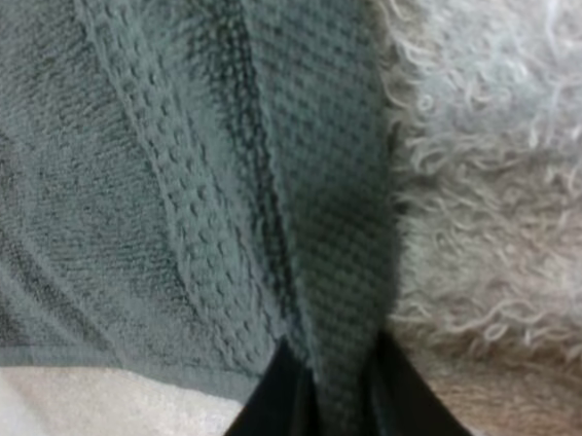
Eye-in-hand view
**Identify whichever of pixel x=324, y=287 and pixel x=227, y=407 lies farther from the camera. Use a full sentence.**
Looking at pixel x=324, y=287 and pixel x=227, y=407, the one further back is pixel x=227, y=407.

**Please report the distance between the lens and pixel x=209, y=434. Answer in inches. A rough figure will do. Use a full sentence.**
The distance between the lens and pixel x=209, y=434 is 8 inches.

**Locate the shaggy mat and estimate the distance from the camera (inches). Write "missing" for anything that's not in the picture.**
x=503, y=183, 3 inches

